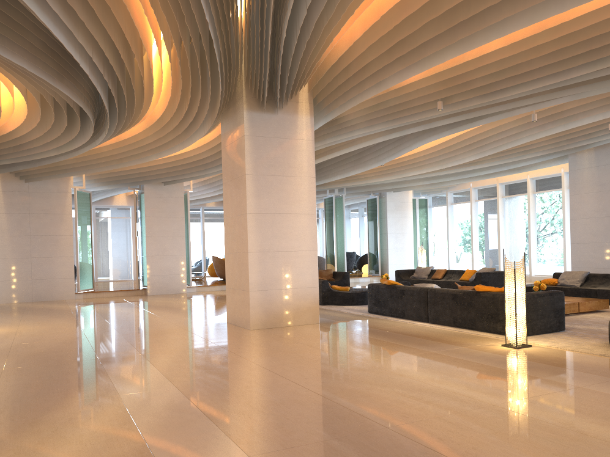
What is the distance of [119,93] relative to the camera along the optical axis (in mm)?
10507

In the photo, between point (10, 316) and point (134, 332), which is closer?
point (134, 332)

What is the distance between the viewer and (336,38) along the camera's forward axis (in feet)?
24.2

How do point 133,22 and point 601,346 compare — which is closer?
point 601,346

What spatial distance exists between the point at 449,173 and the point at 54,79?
43.6 feet

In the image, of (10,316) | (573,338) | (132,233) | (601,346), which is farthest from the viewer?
(132,233)

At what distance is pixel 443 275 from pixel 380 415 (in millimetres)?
12247

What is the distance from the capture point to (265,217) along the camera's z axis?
8.88 m

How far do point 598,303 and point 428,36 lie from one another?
590cm

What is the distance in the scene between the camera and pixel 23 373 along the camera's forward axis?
5.90m

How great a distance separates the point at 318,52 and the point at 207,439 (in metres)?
5.29

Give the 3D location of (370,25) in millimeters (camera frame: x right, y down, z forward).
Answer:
(789, -2438, 6635)

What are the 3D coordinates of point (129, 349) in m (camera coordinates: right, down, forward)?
(-2.33, 1.61, 7.20)

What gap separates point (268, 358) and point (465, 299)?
325cm

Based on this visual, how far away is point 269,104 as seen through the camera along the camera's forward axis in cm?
901

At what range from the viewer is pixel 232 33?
8.49 metres

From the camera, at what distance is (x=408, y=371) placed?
5348mm

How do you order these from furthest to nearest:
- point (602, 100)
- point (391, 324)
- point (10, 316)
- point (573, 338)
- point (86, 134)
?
point (10, 316) > point (86, 134) > point (602, 100) > point (391, 324) > point (573, 338)

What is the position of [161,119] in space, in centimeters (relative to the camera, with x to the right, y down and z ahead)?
(-290, -219, 1119)

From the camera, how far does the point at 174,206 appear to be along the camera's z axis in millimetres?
17837

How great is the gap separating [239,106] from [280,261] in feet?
8.59

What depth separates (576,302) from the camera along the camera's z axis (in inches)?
357

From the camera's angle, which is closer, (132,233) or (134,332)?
(134,332)
